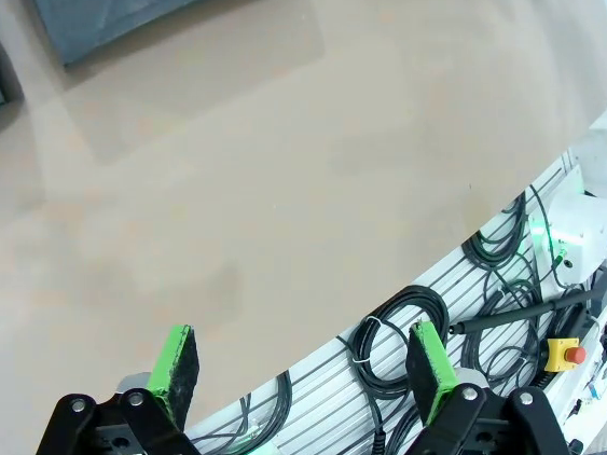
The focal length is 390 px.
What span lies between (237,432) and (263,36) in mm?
488

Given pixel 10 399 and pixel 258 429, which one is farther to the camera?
pixel 258 429

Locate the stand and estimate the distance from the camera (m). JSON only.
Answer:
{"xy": [151, 0], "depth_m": 0.209}

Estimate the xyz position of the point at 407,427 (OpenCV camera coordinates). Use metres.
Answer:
(0.173, 0.329, 0.570)

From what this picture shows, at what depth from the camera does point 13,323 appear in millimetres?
252

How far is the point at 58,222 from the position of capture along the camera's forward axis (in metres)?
0.261

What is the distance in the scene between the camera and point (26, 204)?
0.814 ft

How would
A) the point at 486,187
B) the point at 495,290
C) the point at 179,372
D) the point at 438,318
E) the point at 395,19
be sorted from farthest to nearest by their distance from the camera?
the point at 495,290
the point at 438,318
the point at 486,187
the point at 395,19
the point at 179,372

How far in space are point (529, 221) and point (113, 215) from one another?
2.305 feet

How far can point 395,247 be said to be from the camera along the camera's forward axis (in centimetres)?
37.7

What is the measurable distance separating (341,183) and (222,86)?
0.133 m

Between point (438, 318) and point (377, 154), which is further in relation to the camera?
point (438, 318)

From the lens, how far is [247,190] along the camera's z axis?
1.033ft

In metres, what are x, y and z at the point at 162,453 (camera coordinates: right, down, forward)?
(-0.032, 0.052, 0.074)

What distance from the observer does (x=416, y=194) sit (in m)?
0.378

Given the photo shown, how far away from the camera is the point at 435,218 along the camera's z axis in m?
0.392

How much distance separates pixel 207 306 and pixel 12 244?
0.173 m

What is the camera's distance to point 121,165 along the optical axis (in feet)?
0.900
